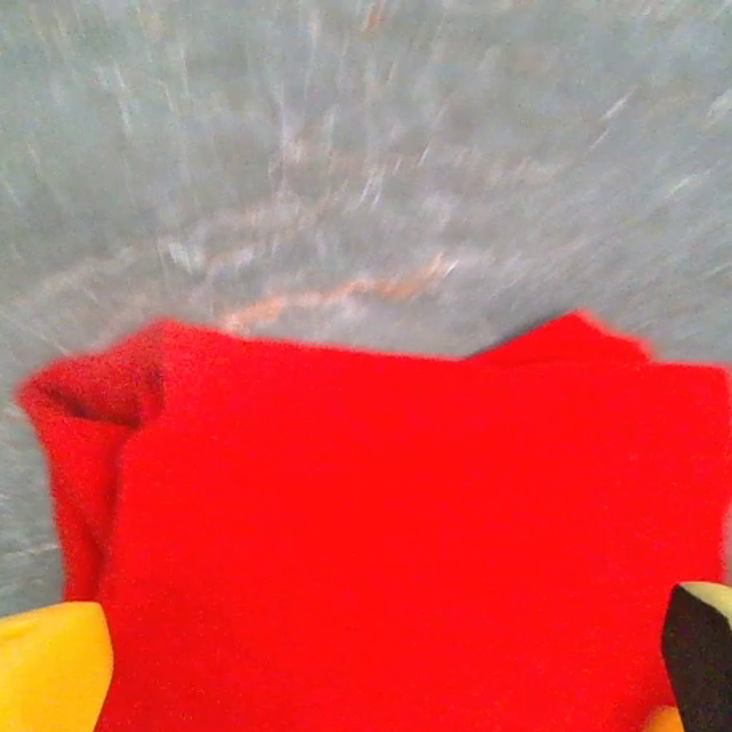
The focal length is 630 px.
(1) How far do the arm's fingertips sit from the red t-shirt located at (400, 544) (mm)?
Solution: 96
